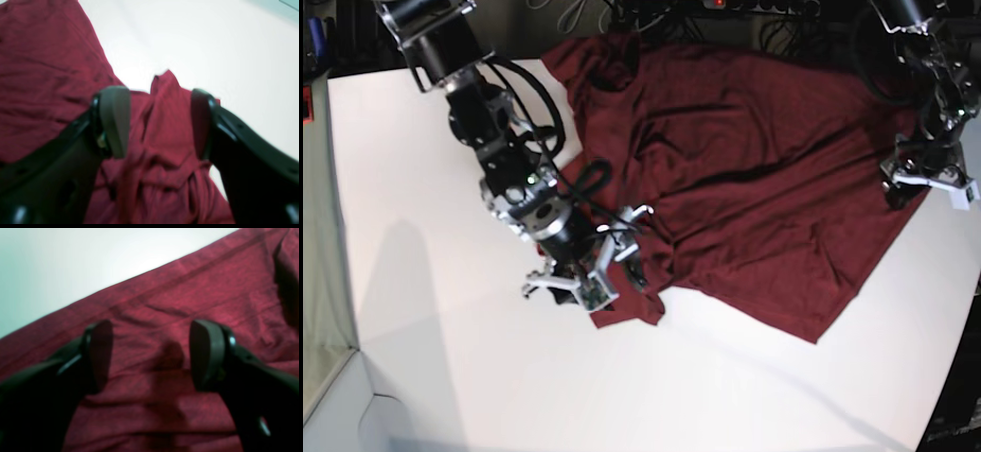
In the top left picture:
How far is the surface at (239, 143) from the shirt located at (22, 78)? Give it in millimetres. 254 mm
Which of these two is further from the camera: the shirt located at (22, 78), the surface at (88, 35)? The surface at (88, 35)
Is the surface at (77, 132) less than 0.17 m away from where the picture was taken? Yes
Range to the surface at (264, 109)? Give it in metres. 0.23 m
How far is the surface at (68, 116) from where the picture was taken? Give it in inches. 8 in
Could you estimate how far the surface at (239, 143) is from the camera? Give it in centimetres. 7 cm
